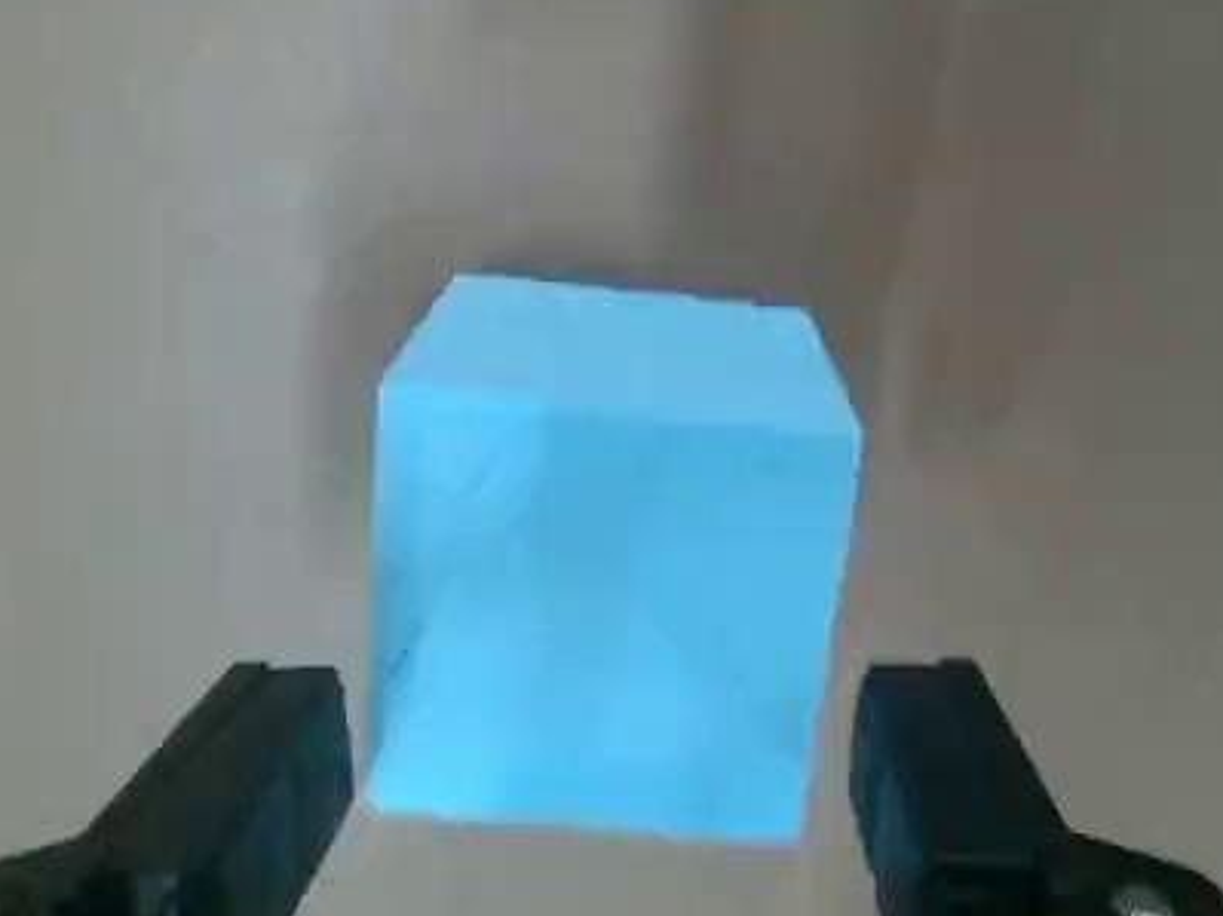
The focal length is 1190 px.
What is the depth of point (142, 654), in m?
0.214
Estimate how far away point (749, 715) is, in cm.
15.7
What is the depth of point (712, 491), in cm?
14.9
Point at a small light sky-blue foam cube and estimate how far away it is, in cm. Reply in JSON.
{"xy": [611, 488], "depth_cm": 14.8}
